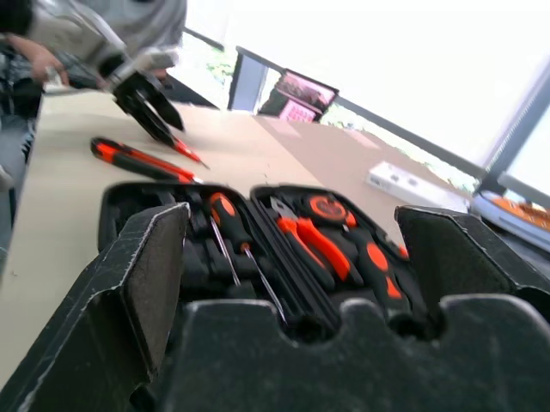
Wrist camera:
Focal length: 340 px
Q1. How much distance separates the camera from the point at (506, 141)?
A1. around 78.5 cm

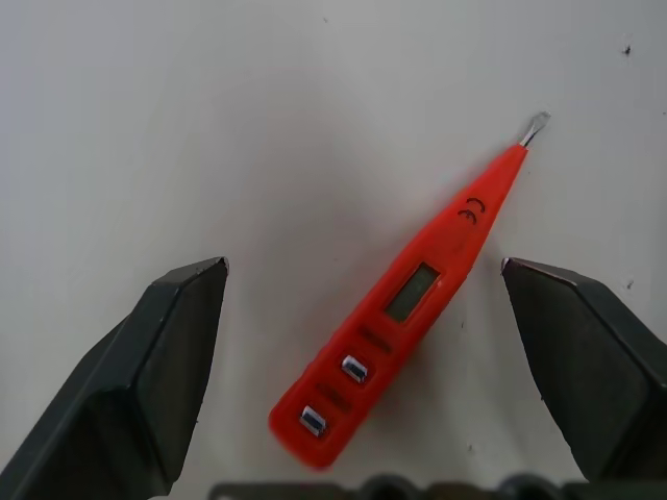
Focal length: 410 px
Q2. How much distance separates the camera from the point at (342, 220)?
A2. around 11.4 cm

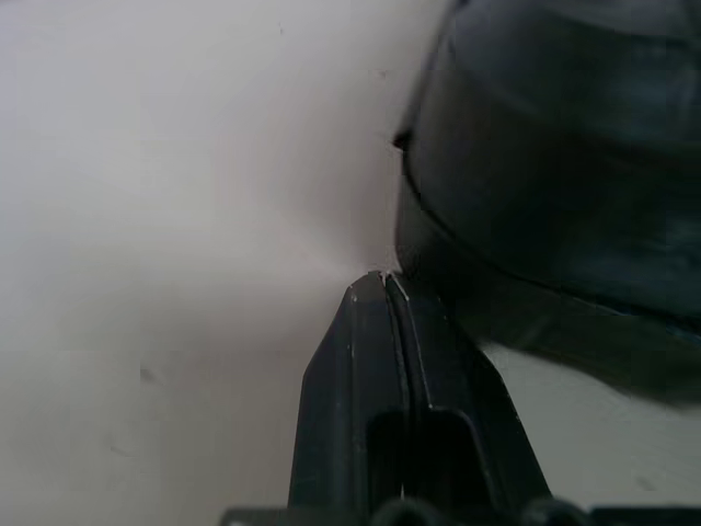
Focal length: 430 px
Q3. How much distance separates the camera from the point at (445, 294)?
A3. around 8.2 cm

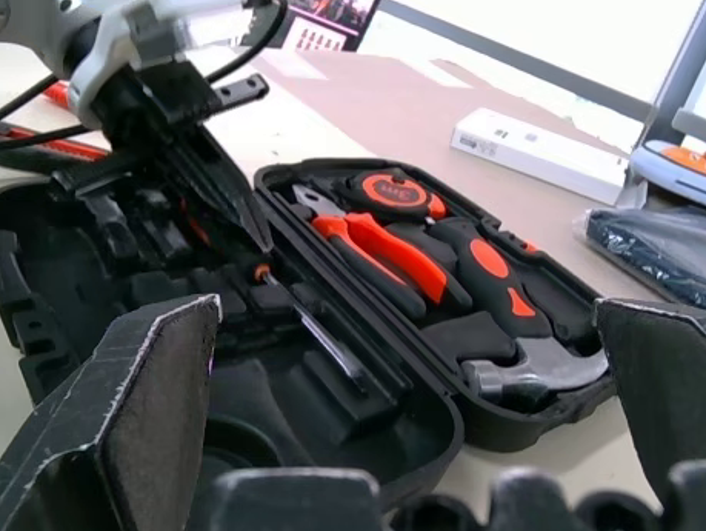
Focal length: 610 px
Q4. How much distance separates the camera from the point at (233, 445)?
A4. around 21.5 cm

